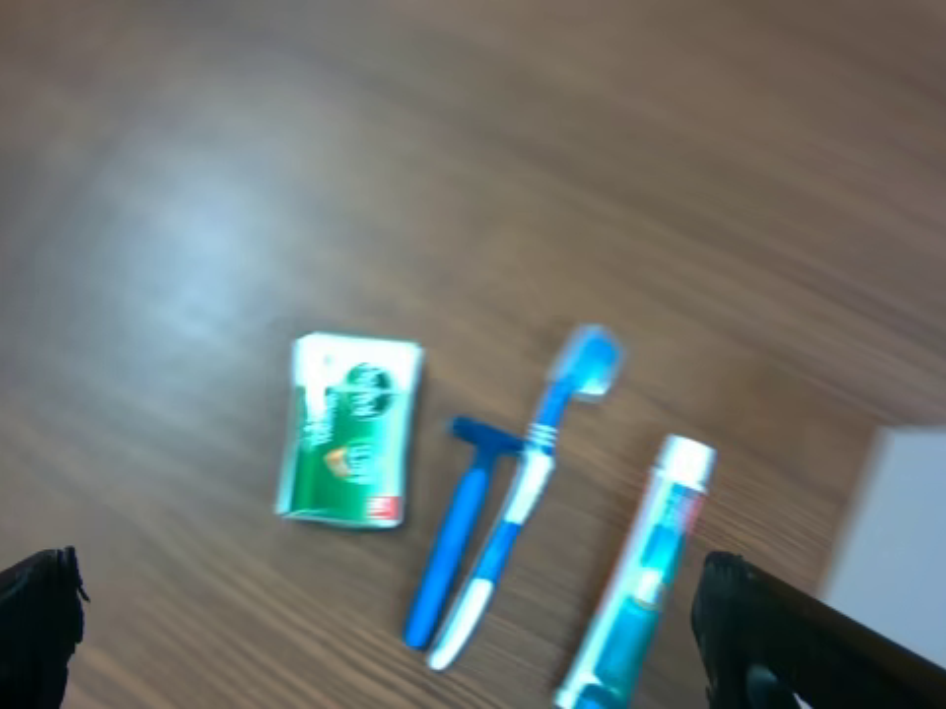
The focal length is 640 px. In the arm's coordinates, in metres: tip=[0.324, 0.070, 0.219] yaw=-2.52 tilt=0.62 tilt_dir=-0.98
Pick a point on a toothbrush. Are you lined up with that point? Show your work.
Toothbrush: at (584, 371)
Where the gripper would land if lowered straight down: (378, 498)
Offset right in the picture ≈ 0.104 m
Offset up in the picture ≈ 0.064 m
Picture right, in the arm's axes = (cos(yaw), sin(yaw)) = (cos(-2.52), sin(-2.52)) = (-0.813, -0.582)
Picture up, in the arm's axes = (-sin(yaw), cos(yaw)) = (0.582, -0.813)
Move = offset right × picture right + offset up × picture up = 0.104 × (-0.813, -0.582) + 0.064 × (0.582, -0.813) = (-0.047, -0.113) m
New position = tip + move = (0.324, 0.070) + (-0.047, -0.113) = (0.277, -0.043) m
Distance to move = √((-0.047)² + (-0.113)²) = 0.122 m
Lined up (within 0.02 m)? 0.122 ≥ 0.02, so no
